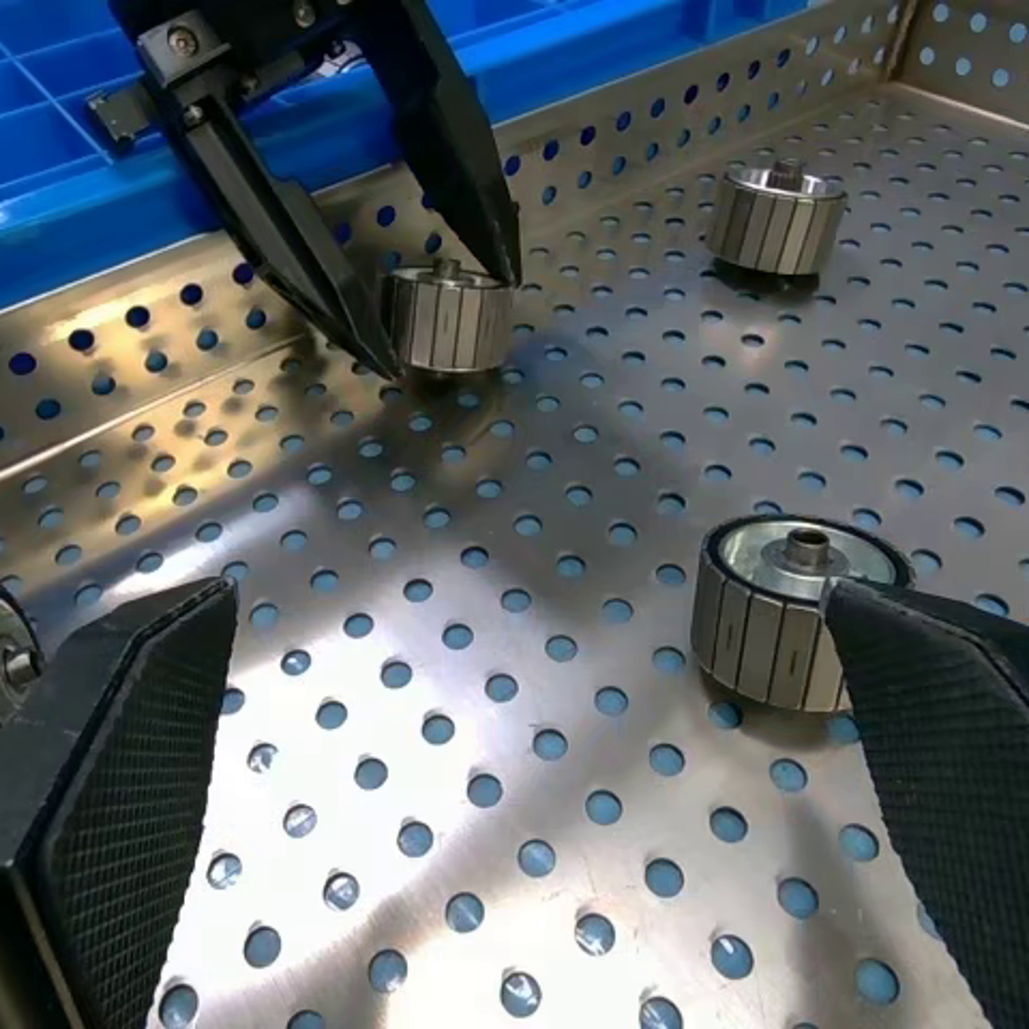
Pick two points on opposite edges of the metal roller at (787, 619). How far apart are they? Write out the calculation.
Real span ≈ 3.4 cm
Edges: (761, 701), (820, 522)
Span in pixels = sqrt((820 - 761)^2 + (701 - 522)^2) = 188 px
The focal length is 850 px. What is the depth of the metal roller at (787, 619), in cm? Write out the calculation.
Depth = focal length * real span / span in pixels = 850 * 3.4 / 188 = 15.4 cm
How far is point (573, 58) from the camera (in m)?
0.26
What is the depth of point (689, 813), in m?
0.15
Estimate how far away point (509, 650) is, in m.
0.17
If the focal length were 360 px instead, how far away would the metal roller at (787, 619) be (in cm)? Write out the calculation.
Depth = focal length * real span / span in pixels = 360 * 3.4 / 188 = 6.5 cm
